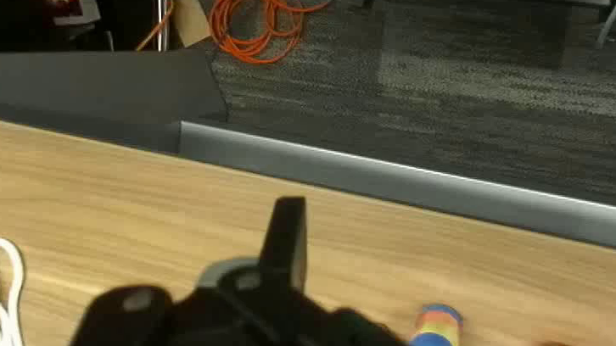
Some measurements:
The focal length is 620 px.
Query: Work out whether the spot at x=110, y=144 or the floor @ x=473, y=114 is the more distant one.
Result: The floor @ x=473, y=114.
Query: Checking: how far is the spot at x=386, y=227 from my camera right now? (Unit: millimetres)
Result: Somewhere near 458 mm.
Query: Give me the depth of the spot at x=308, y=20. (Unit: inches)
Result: It's roughly 61.4 in from the lens.
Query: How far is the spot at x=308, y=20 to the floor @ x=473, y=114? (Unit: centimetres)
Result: roughly 47.7 cm
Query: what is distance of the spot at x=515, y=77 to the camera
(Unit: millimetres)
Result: The spot at x=515, y=77 sits about 1418 mm away.
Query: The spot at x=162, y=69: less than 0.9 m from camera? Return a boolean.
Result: false
